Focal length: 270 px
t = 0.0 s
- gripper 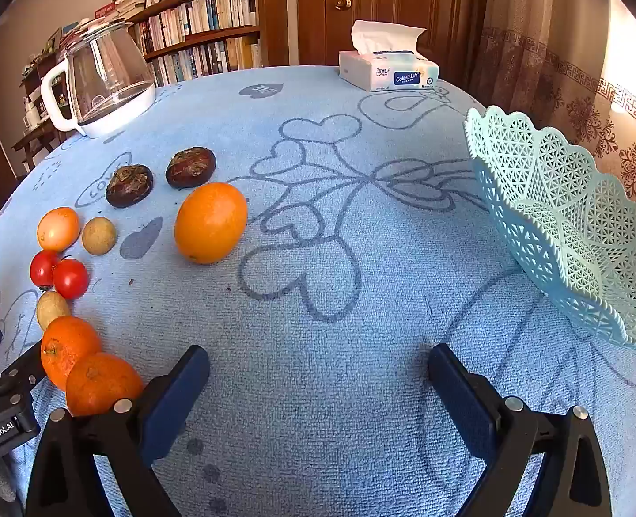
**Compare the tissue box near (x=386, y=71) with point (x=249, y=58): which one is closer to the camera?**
tissue box near (x=386, y=71)

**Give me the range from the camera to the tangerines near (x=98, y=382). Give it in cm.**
6.9

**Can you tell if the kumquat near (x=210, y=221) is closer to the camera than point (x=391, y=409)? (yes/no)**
no

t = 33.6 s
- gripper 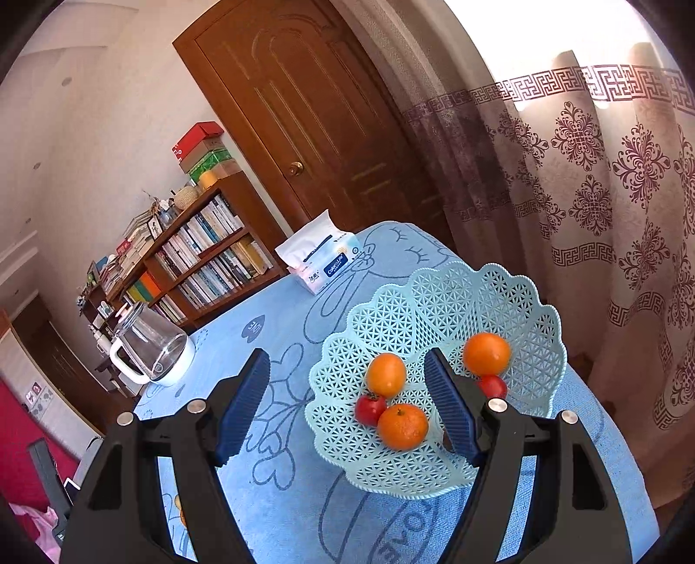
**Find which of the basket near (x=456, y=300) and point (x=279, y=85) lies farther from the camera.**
point (x=279, y=85)

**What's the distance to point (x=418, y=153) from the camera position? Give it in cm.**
114.1

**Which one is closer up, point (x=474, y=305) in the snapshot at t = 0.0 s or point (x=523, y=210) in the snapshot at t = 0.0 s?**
point (x=474, y=305) in the snapshot at t = 0.0 s

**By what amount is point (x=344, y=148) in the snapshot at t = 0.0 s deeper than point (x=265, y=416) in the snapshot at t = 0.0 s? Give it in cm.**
11.6

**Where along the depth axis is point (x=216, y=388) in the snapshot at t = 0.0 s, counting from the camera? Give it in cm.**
9.9

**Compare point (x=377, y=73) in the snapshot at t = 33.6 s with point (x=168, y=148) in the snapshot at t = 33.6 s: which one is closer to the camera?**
point (x=377, y=73) in the snapshot at t = 33.6 s

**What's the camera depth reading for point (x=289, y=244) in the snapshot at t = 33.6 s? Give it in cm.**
47.6

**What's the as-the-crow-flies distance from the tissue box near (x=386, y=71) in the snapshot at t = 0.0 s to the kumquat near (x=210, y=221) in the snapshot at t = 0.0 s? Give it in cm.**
32.5

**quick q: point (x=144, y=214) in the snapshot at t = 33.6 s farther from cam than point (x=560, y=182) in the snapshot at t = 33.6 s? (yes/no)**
yes

